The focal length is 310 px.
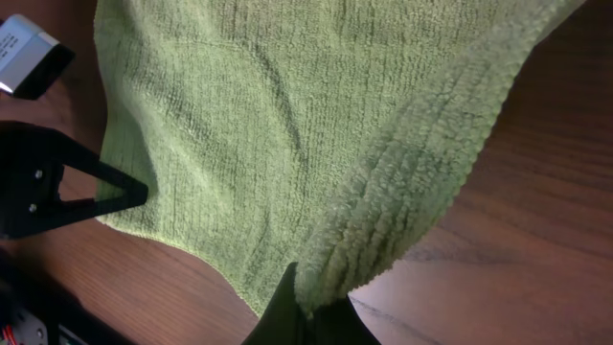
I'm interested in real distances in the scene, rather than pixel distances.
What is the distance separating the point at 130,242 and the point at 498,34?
0.939ft

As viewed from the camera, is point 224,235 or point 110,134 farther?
point 110,134

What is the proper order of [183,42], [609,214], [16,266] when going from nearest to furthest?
[609,214]
[183,42]
[16,266]

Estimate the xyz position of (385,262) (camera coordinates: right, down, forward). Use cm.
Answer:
(2.4, 2.7, 9.1)

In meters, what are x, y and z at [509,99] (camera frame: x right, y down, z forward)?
(0.090, -0.031, 0.135)

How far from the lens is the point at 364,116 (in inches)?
6.17

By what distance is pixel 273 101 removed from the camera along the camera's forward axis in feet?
0.572

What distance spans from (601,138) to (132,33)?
26.5 cm

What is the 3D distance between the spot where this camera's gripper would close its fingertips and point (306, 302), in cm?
2.8

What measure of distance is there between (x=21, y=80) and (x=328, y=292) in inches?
8.57

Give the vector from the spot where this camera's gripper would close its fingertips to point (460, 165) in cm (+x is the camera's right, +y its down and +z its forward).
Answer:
(5.1, -3.7, 0.5)

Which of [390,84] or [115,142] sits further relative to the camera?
[115,142]

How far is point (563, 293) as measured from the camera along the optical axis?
139mm

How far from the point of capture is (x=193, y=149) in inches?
7.91

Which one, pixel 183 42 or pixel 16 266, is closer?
pixel 183 42

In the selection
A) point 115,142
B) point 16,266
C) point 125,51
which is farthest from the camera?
point 16,266

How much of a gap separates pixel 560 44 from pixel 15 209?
0.950 feet

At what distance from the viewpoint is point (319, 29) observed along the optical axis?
0.520ft

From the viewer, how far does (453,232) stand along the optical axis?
15.4 centimetres

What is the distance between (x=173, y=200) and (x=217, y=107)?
0.076 metres

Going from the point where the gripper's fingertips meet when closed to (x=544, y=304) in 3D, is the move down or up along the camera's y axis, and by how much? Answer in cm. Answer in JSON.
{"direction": "down", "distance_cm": 2.7}

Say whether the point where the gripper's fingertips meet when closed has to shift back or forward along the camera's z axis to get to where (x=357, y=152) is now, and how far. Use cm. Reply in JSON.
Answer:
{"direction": "forward", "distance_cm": 6.4}

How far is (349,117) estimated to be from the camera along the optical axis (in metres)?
0.160

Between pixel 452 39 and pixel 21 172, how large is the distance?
24.2cm

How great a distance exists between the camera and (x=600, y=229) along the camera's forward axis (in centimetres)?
13.0

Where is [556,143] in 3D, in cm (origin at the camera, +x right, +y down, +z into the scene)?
(10.7, -1.2, 13.1)

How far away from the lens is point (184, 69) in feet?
0.648
